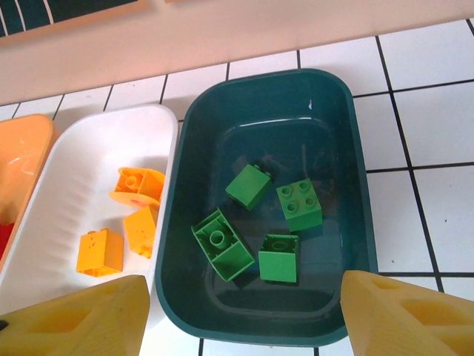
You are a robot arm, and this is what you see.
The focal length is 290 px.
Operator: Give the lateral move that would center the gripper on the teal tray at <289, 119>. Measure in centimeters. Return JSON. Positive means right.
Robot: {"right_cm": 5.7}
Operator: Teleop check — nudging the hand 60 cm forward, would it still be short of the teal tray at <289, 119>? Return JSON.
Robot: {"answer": false}
